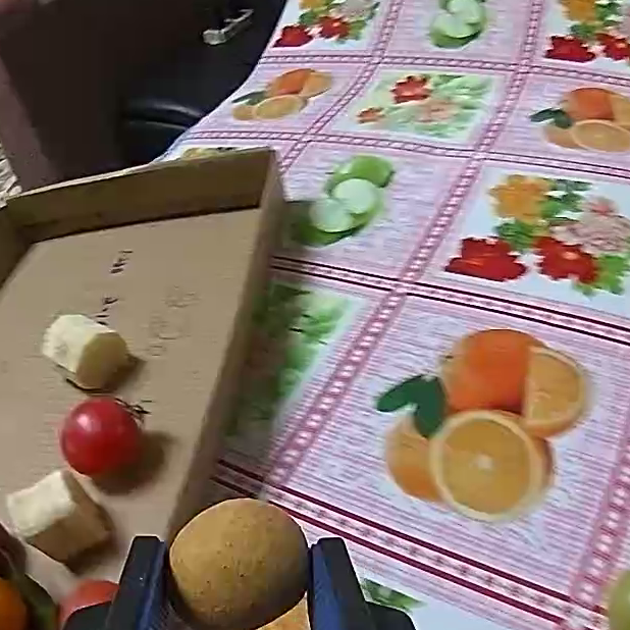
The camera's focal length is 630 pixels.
**Question:** Could you tell me whether the red tomato at [101, 439] would fit into a gap 21 mm wide? (Y/N)
**Answer:** N

**Question:** camera to the tan round fruit at [243, 555] distance pls
**Answer:** Approximately 111 mm

**Question:** Do you think the cardboard tray at [163, 251] or the red tomato at [101, 439] is closer to the camera?
**Answer:** The red tomato

